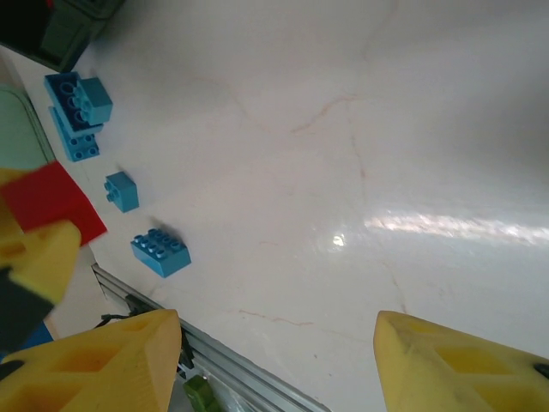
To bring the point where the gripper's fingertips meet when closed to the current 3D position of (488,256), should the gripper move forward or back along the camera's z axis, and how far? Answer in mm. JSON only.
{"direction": "forward", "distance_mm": 35}

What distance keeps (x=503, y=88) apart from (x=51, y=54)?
0.32 meters

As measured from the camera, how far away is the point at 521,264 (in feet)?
0.40

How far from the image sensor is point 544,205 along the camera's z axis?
110 mm

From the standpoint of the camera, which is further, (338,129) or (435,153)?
(338,129)

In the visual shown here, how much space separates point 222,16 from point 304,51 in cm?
5.8

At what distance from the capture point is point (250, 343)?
31.7cm

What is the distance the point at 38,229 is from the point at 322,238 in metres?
0.14

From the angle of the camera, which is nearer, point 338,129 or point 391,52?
point 391,52

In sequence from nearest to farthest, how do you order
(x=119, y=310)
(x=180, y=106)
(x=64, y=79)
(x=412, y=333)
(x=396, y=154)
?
(x=412, y=333), (x=396, y=154), (x=180, y=106), (x=64, y=79), (x=119, y=310)

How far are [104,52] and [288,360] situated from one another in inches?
12.19

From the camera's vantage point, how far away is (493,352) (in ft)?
0.23

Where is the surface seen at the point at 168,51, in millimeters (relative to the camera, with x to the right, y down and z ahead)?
(-70, -104, 226)

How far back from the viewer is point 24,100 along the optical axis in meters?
0.55

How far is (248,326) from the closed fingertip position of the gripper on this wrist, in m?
0.23

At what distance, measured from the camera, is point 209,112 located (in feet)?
0.72

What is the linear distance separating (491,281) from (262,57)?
0.14 m

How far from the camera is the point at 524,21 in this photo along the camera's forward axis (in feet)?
0.32

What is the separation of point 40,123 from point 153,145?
1.322ft

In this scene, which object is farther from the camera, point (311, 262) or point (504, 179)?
point (311, 262)

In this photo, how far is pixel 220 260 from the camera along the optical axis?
0.964 ft

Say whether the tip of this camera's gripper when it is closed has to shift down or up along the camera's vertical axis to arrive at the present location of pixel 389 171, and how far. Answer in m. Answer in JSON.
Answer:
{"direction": "up", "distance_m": 0.049}

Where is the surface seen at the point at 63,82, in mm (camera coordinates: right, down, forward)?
(-220, -129, 351)

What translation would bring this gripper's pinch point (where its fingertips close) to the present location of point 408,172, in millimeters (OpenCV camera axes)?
(55, -47, 45)

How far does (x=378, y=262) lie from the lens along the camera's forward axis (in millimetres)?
169

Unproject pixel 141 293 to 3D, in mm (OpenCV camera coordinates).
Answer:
(-216, 144, 552)

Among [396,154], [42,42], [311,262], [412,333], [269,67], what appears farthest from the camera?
[42,42]
